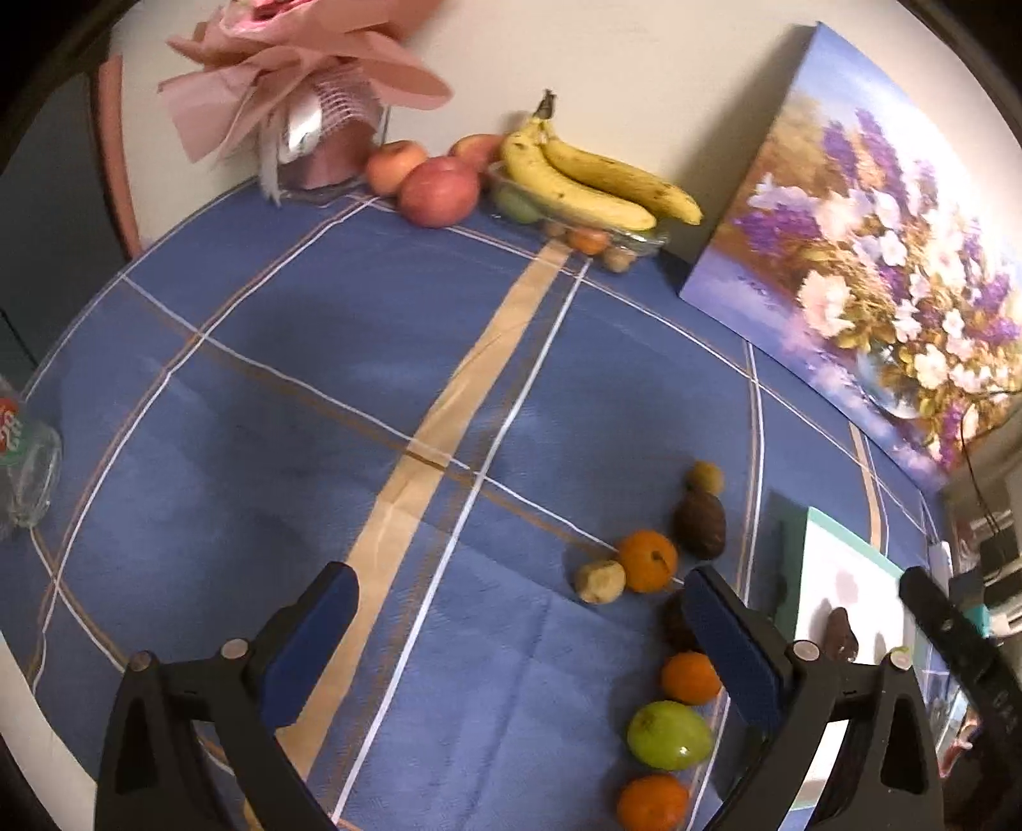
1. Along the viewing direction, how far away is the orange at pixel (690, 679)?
Approximately 0.164 metres.
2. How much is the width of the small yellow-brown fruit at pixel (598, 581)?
Approximately 0.026 metres.
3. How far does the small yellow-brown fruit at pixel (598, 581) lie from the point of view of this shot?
Approximately 0.188 metres.
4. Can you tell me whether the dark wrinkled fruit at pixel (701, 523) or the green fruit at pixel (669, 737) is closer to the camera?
The green fruit.
